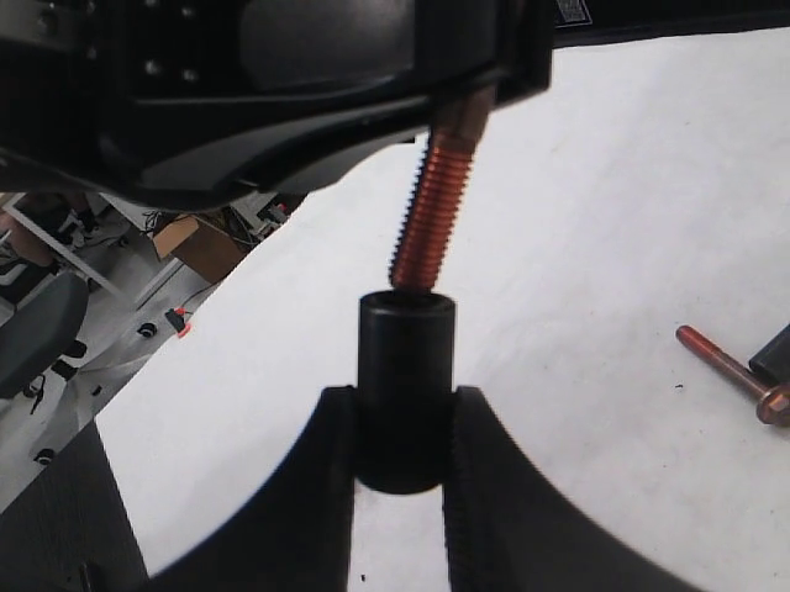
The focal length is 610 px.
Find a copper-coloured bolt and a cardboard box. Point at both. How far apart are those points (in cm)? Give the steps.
Copper-coloured bolt: at (459, 126), depth ≈ 10.3 cm
Cardboard box: at (201, 246), depth ≈ 228.8 cm
Offset across the image ≈ 76.7 cm
Depth offset = 228.8 - 10.3 = 218.5 cm
Distance = √(offset across the image² + depth offset²) = √(76.7² + 218.5²) = 231.6 cm
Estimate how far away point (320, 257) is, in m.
0.615
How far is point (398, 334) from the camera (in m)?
0.108
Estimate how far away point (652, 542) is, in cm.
27.3
